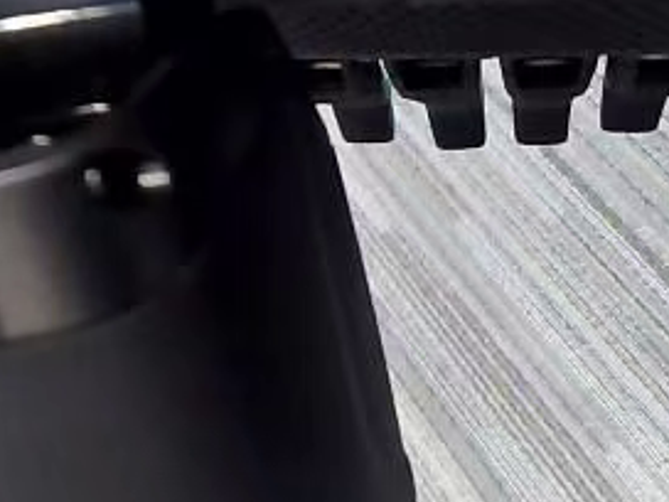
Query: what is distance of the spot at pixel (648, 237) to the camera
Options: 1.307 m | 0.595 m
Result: 0.595 m
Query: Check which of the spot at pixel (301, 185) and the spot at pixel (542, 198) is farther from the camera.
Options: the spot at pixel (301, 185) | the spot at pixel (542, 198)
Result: the spot at pixel (542, 198)
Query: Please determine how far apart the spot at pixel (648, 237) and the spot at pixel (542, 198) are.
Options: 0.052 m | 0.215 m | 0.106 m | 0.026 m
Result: 0.106 m
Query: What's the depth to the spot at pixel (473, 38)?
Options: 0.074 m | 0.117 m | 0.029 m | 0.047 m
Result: 0.074 m
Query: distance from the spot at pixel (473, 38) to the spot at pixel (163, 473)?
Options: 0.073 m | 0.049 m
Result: 0.049 m
